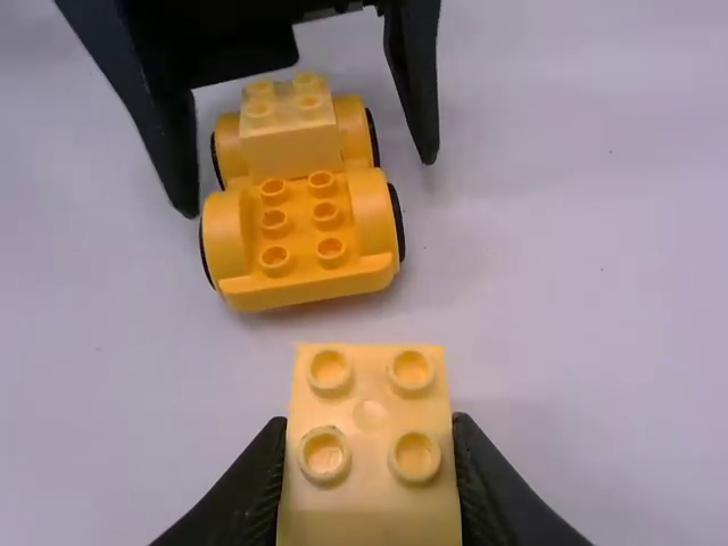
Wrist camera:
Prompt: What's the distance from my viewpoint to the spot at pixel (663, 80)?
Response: Around 21.7 centimetres.

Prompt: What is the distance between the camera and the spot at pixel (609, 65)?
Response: Roughly 23.0 centimetres.

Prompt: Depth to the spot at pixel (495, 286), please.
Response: Looks like 14.3 centimetres.

